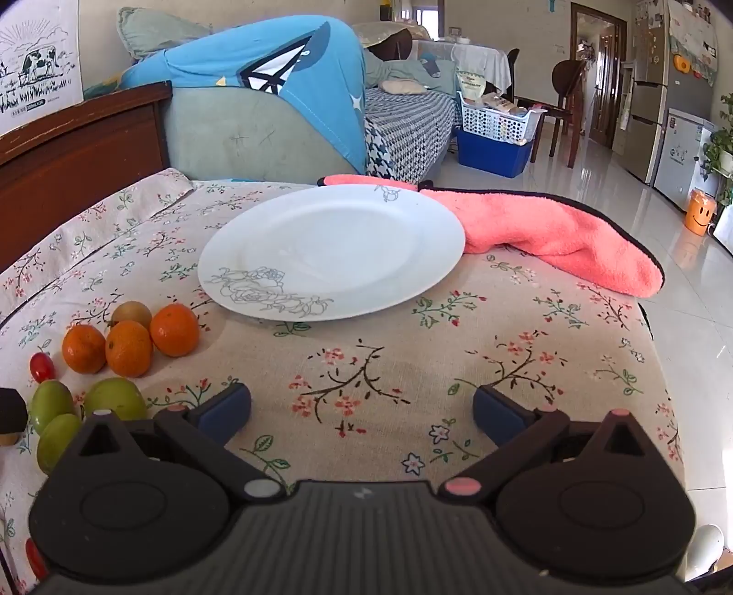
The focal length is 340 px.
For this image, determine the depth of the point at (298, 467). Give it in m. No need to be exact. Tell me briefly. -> Seen from the camera, the point at (298, 467) lies at a depth of 0.13 m.
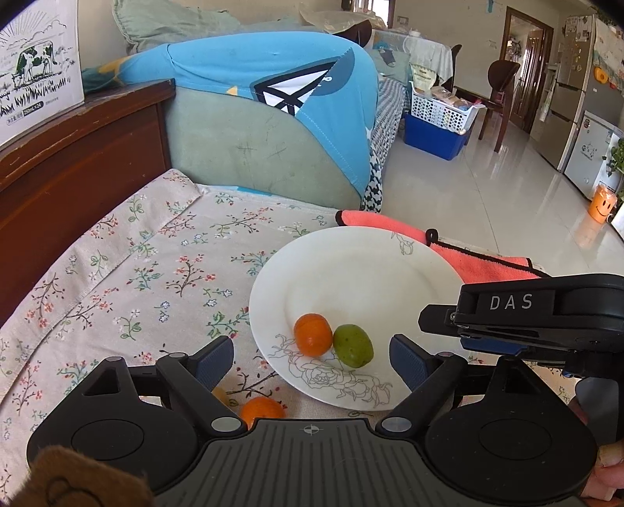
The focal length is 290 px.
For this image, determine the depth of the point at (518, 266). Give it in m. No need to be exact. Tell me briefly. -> Seen from the camera, the point at (518, 266) lies at a depth of 0.26 m.
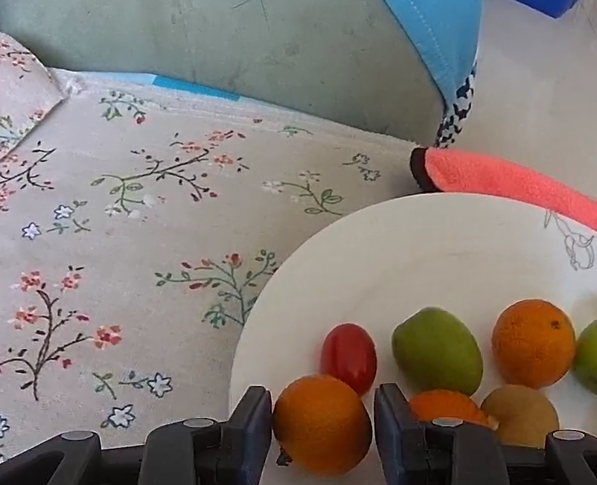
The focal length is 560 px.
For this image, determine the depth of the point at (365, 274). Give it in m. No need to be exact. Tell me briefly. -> Seen from the camera, the point at (365, 274) lies at a depth of 0.23 m.
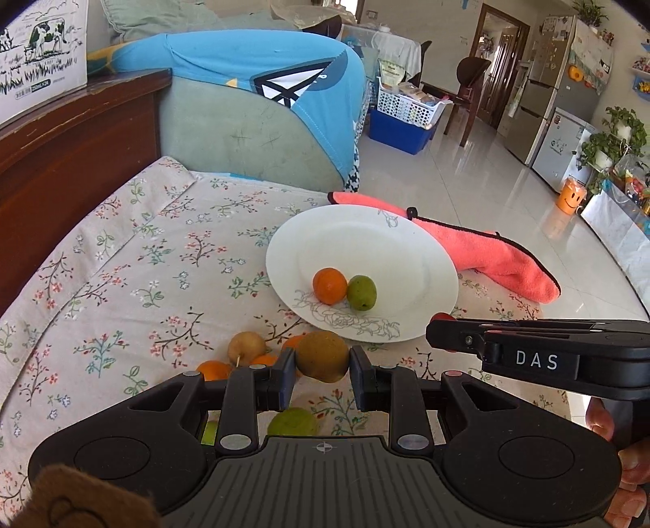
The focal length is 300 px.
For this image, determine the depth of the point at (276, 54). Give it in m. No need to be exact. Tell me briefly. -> Seen from the camera, the point at (276, 54) lies at a depth of 0.33 m.
